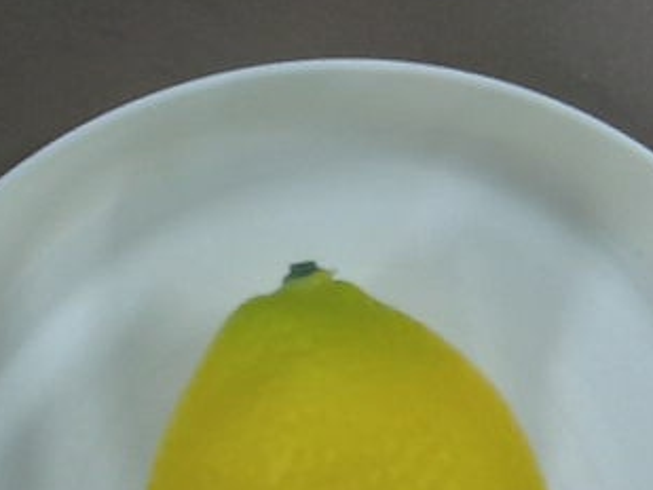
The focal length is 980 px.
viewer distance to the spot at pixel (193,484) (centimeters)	16
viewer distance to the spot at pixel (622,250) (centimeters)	18
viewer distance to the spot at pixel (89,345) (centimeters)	17
